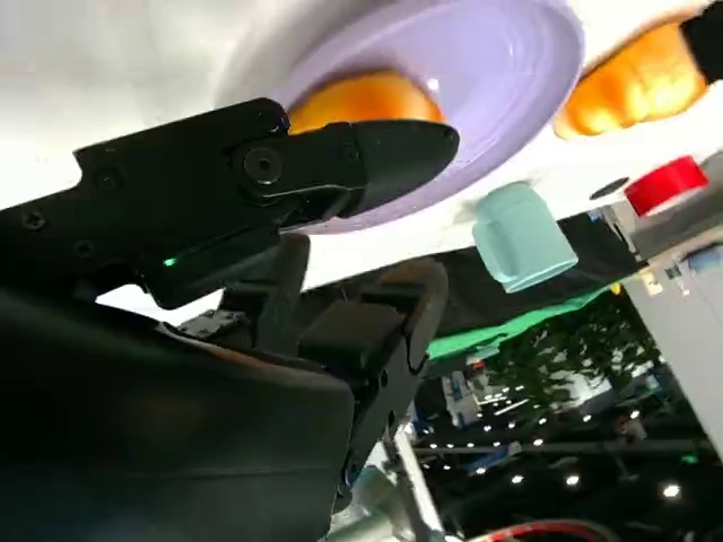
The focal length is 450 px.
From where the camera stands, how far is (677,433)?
135.11 inches

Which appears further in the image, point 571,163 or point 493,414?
point 493,414

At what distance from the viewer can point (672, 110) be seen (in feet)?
0.922

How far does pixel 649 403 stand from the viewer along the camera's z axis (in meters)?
3.516

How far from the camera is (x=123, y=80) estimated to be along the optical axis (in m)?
0.176

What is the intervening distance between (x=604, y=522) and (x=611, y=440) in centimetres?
66.7

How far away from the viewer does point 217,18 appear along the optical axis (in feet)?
0.539

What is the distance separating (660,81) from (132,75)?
11.52 inches

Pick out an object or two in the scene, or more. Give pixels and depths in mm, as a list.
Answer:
- bread [362, 98]: 189 mm

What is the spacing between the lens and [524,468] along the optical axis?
406.2 cm

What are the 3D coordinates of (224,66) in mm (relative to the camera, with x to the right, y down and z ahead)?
(-58, -89, 186)

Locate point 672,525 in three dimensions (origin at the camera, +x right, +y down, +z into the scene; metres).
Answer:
(2.305, 1.860, 3.253)

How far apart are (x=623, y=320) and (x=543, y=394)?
34.98 inches

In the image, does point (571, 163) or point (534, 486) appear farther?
point (534, 486)

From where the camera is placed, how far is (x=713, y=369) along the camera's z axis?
5.973 feet

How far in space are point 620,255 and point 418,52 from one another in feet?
3.031

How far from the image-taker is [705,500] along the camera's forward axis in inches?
124.47

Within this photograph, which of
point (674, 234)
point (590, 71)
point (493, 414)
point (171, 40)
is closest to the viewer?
point (171, 40)
